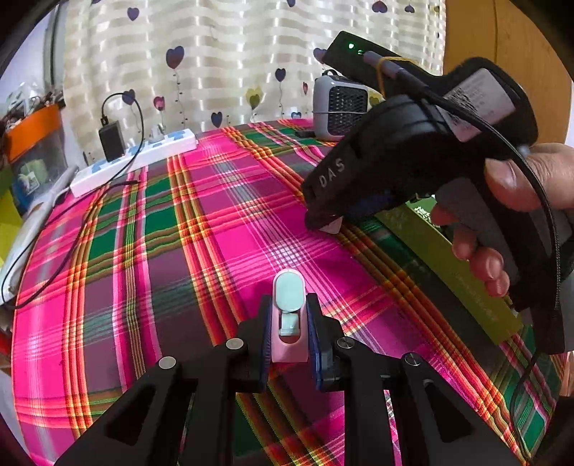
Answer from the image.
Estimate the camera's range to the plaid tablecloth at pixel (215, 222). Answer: 204mm
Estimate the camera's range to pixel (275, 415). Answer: 95mm
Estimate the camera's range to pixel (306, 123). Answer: 480mm
